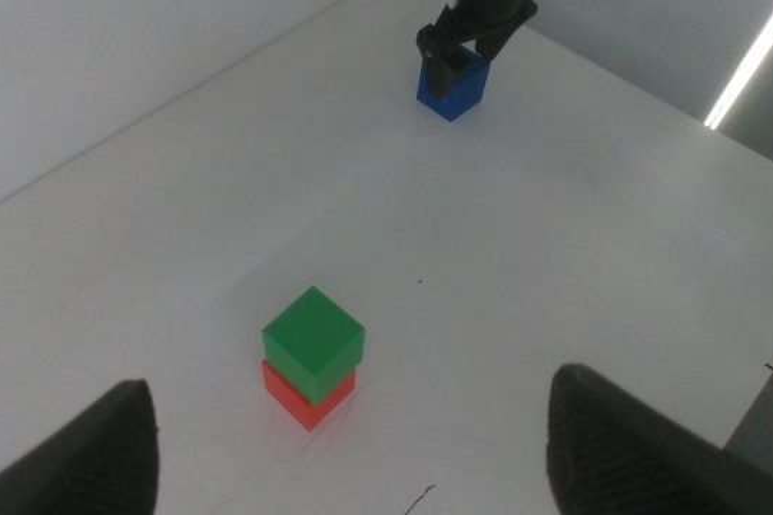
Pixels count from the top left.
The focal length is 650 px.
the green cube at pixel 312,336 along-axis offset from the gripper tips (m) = 0.290
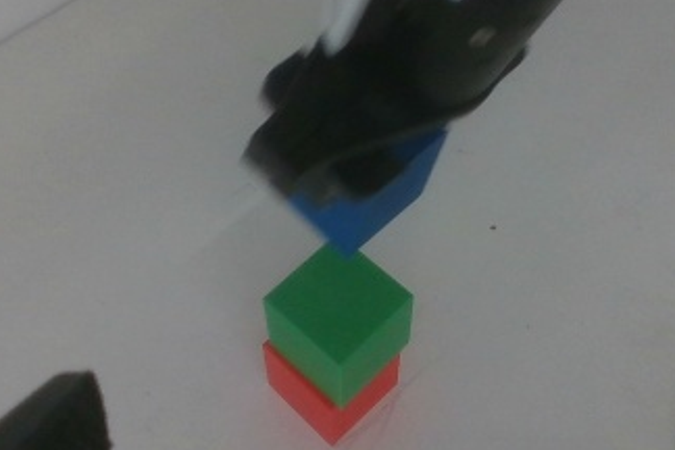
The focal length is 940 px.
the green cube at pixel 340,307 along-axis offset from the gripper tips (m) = 0.287
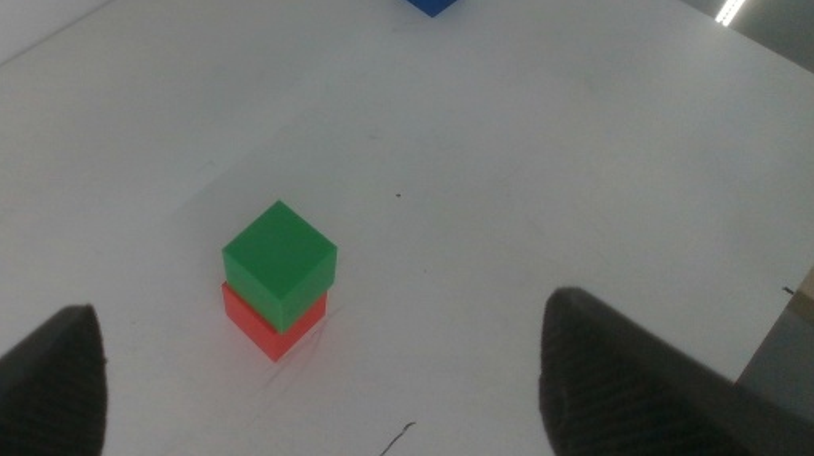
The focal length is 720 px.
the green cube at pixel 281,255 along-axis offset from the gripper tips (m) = 0.289
